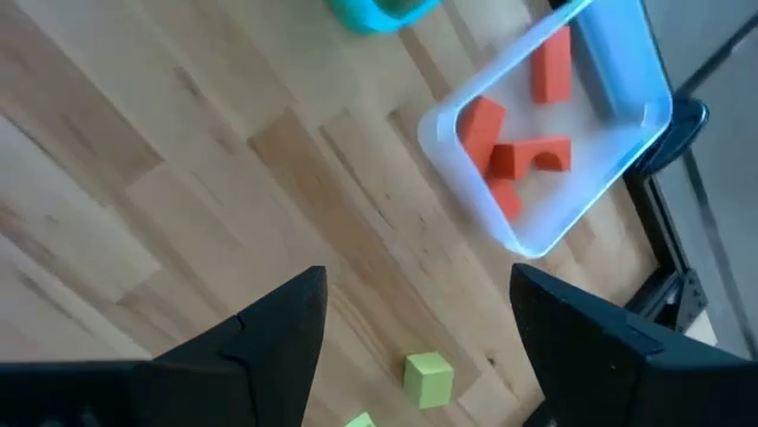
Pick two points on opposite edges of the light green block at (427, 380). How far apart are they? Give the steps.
Physical span ≈ 4.3 cm
Edges: (404, 380), (453, 380)
Apparent span = 453 − 404 = 49 px
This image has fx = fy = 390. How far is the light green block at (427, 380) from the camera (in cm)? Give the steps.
Distance = focal length × physical span ÷ apparent span = 390 × 4.3 ÷ 49 = 34.2 cm
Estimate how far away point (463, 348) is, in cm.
35.9
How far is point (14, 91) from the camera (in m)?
0.204
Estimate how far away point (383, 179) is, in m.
0.296
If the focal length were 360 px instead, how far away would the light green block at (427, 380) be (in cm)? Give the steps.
Distance = focal length × physical span ÷ apparent span = 360 × 4.3 ÷ 49 = 31.6 cm
